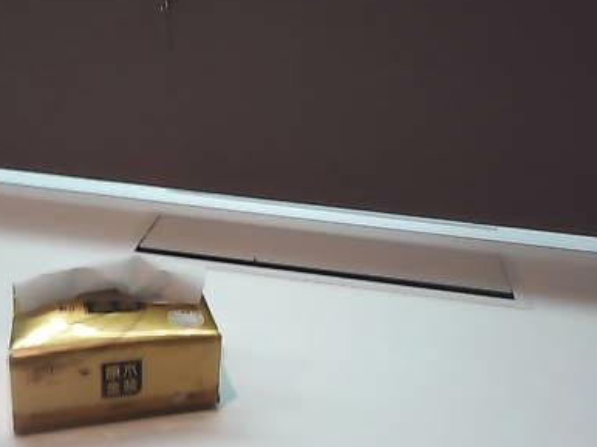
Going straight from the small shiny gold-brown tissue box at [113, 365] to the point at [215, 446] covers 8.3 centimetres.
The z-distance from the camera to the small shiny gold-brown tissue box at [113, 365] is 44.3 centimetres.
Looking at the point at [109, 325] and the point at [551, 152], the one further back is the point at [551, 152].
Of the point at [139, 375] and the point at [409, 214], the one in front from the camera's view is the point at [139, 375].
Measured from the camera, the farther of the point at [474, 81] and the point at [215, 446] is the point at [474, 81].
